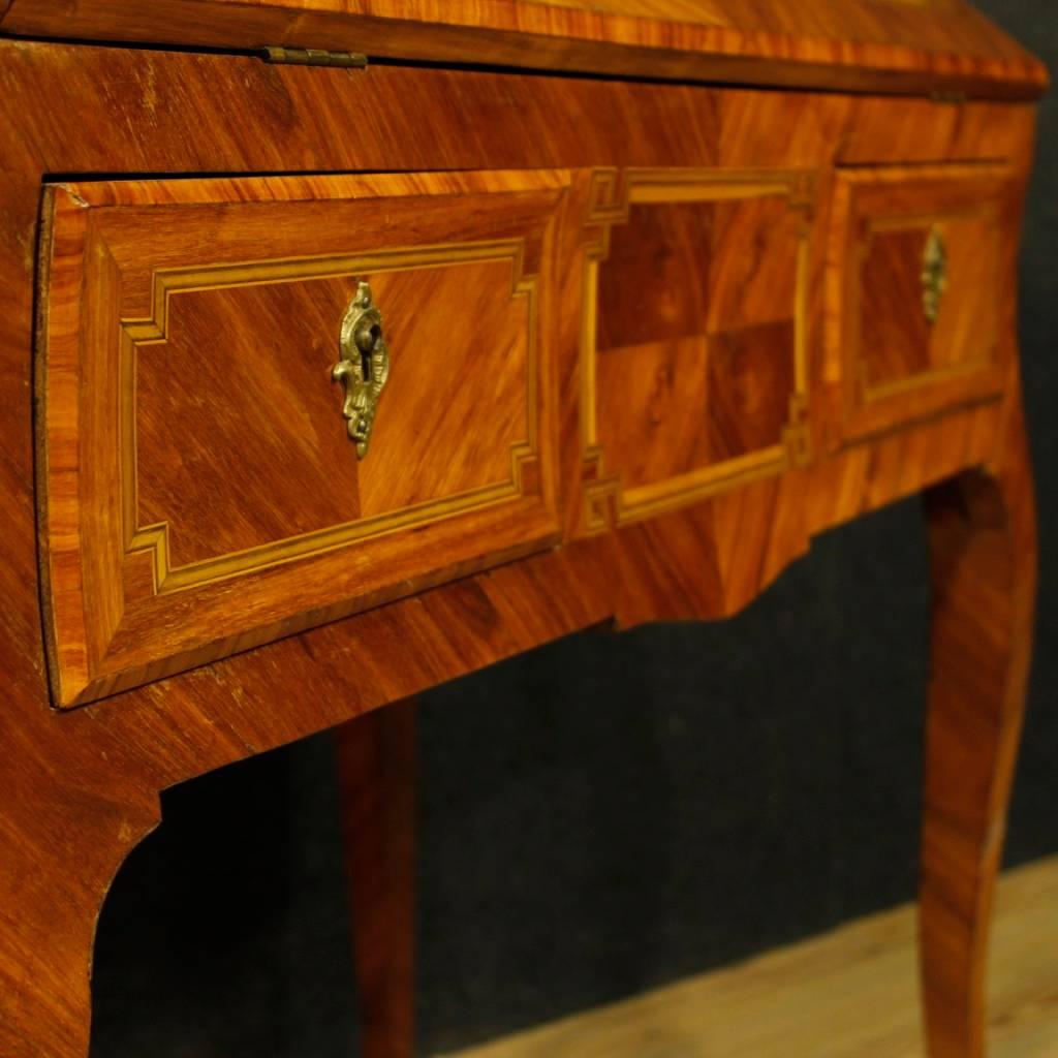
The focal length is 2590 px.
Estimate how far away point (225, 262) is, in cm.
84.0
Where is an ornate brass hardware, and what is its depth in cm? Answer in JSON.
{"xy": [363, 367], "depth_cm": 90.7}
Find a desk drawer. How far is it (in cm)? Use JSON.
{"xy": [283, 405], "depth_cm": 87.4}
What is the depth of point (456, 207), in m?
0.935
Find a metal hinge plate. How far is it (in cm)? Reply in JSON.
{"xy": [315, 57], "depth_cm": 86.4}
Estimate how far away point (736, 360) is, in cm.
115.1
